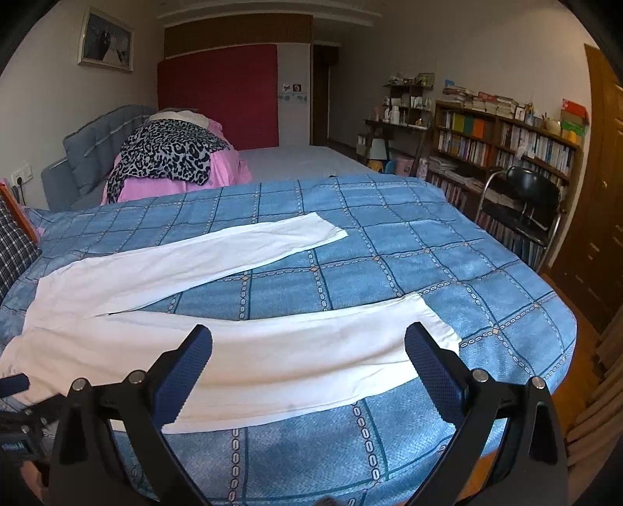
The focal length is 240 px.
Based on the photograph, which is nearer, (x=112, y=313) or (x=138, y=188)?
(x=112, y=313)

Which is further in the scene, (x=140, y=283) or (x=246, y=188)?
(x=246, y=188)

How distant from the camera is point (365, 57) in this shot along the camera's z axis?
3078 millimetres

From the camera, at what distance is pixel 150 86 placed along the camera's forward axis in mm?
2112

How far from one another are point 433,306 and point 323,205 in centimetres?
45.4

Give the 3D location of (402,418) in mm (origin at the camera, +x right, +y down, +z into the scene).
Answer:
(101, 171, 199)

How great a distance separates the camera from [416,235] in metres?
0.554

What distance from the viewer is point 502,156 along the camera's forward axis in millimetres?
1433

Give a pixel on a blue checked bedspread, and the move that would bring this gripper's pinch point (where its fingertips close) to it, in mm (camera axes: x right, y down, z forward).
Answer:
(409, 249), offset (229, -56, 380)

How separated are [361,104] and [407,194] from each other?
3833 mm

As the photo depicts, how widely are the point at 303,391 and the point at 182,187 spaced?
1.122m

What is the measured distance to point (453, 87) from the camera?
1.620 metres

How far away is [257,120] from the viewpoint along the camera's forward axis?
3.006m

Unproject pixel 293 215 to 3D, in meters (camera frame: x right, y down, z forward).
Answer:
(-0.041, -0.119, 0.663)

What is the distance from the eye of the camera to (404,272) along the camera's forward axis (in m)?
0.444

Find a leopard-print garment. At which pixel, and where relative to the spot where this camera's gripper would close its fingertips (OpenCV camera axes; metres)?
[168,156], offset (-0.697, -0.546, 0.839)

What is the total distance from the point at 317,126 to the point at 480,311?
5105 mm

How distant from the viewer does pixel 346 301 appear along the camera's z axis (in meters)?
0.385

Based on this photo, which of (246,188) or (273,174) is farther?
(273,174)
